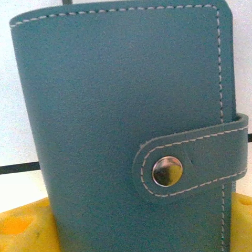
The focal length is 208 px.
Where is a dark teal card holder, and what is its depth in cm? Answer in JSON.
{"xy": [125, 121], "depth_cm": 6.0}
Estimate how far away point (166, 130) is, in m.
0.062
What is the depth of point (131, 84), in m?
0.058
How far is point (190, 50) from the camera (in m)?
0.059
